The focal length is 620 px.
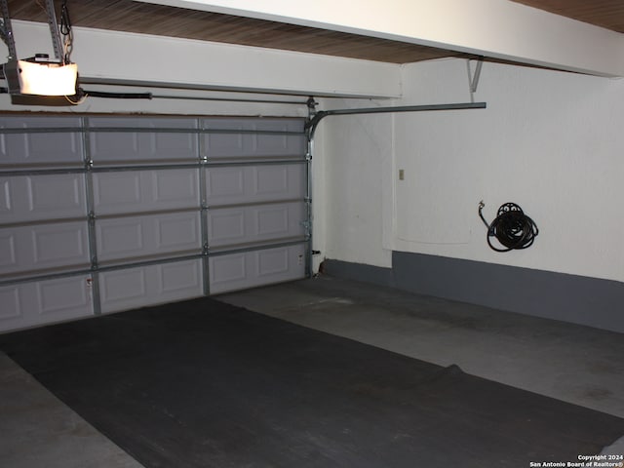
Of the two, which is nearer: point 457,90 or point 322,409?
point 322,409

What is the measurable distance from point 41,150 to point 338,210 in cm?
385

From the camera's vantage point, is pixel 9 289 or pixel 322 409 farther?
pixel 9 289

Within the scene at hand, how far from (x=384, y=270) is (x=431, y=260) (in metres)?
0.75

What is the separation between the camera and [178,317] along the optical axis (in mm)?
6504

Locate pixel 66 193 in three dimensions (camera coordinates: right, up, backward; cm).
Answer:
(-250, 41, -629)

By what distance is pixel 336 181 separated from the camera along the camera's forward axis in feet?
27.4

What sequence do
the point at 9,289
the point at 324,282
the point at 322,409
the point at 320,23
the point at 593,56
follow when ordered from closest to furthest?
1. the point at 320,23
2. the point at 322,409
3. the point at 593,56
4. the point at 9,289
5. the point at 324,282

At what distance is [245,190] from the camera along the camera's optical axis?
7699mm

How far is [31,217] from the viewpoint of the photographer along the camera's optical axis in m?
6.07

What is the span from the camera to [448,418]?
392 cm

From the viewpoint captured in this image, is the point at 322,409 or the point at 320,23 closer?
the point at 320,23

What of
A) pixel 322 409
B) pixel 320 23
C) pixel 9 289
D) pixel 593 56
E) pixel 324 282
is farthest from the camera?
pixel 324 282

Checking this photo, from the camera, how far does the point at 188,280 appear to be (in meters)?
7.29

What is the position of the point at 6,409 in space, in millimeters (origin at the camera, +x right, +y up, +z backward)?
(-2103, -1211, -4246)

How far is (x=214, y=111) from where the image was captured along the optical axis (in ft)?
23.8

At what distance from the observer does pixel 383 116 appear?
301 inches

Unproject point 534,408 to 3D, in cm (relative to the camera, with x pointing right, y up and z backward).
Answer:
(147, -115, -406)

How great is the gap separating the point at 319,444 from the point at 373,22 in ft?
7.84

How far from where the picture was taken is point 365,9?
3211 mm

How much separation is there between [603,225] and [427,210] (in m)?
2.04

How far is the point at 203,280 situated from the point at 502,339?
356 cm

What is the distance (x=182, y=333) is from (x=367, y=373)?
6.67 feet
